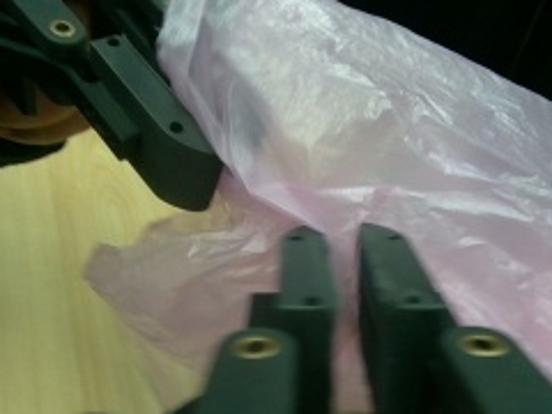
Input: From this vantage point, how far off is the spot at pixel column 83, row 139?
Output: 49.2 cm
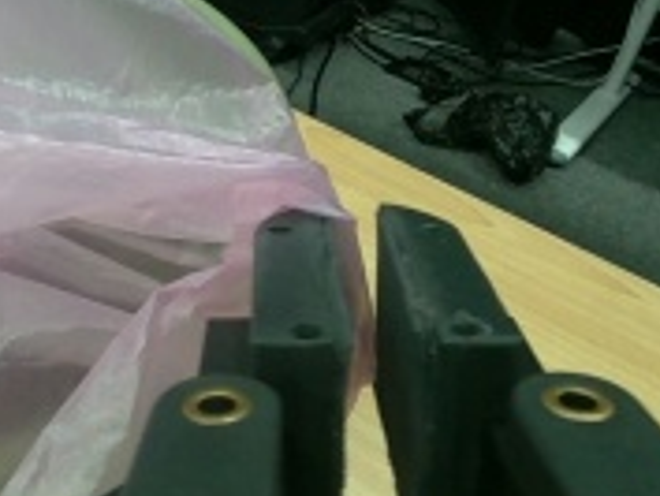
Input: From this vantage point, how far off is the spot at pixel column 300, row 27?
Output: 176.7 cm
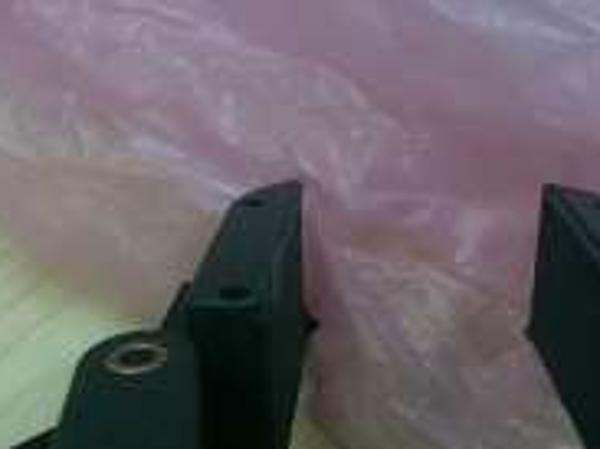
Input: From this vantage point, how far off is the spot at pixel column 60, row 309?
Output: 11.4 cm
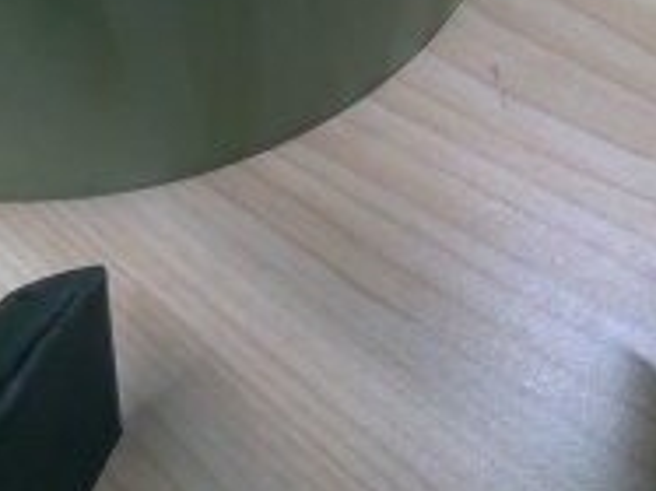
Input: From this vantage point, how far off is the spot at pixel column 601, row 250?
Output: 11.5 cm
